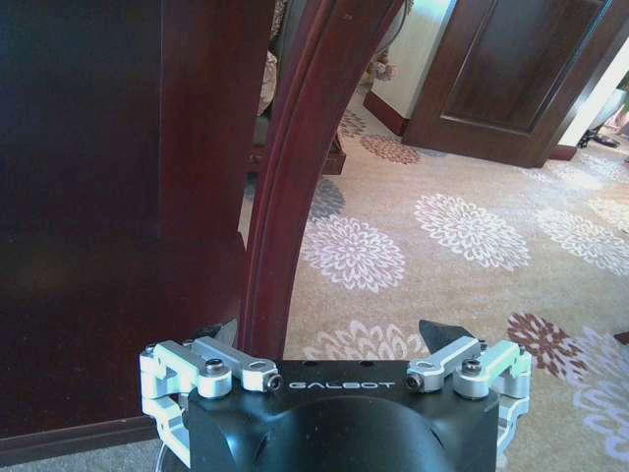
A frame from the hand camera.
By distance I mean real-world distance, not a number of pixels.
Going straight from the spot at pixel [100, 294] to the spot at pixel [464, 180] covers 155.1 cm.
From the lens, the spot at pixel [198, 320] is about 71.8 cm away.
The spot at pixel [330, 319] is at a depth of 90.0 cm.
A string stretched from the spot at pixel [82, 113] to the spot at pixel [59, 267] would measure 29.0 cm.
